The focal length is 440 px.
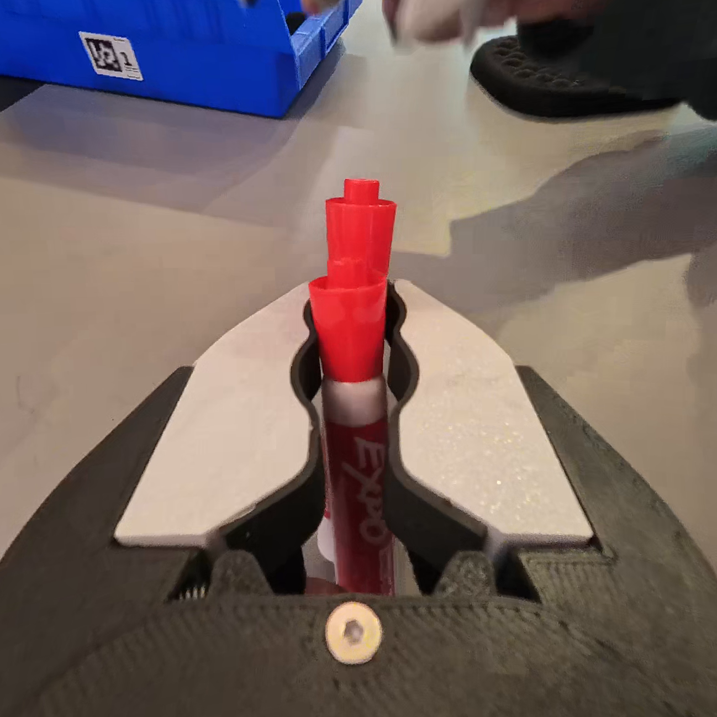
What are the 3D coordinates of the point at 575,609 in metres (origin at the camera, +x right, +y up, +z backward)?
(0.027, -0.030, -0.058)

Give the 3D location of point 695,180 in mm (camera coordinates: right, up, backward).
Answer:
(239, 128, -307)

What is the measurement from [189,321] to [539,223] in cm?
21.7

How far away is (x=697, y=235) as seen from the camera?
0.27 metres

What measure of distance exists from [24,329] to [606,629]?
10.02 inches

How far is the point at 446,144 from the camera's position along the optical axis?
0.32m

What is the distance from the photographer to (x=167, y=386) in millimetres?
88

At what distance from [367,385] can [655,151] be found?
354mm

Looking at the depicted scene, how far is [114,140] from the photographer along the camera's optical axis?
309 mm

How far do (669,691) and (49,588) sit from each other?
73mm

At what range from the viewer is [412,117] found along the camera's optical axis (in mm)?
343

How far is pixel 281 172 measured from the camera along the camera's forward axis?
29.7cm

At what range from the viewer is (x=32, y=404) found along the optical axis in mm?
195

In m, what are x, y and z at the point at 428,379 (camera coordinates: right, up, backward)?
(0.014, -0.003, -0.090)

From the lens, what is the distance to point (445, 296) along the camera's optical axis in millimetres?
239

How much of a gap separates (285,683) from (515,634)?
0.03 m

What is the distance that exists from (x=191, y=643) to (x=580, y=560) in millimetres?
49

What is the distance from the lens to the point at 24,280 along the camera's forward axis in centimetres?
23.3
